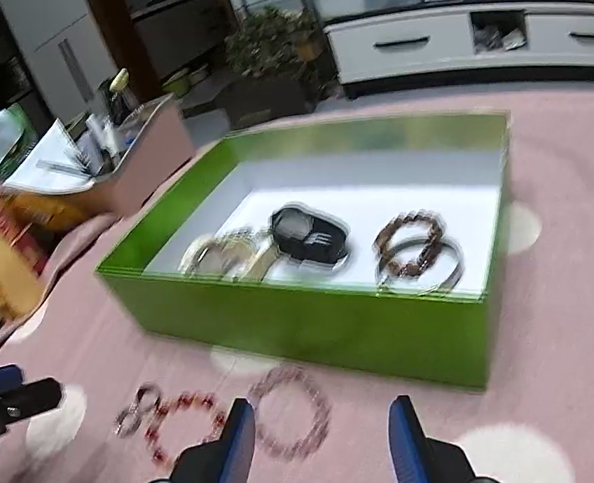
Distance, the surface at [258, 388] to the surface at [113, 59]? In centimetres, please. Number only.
278.7
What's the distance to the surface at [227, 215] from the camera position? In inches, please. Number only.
17.3
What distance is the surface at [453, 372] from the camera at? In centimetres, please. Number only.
20.7
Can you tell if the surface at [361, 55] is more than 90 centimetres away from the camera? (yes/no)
Yes
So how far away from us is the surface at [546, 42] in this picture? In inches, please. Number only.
56.2
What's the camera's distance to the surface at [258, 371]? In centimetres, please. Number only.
27.3
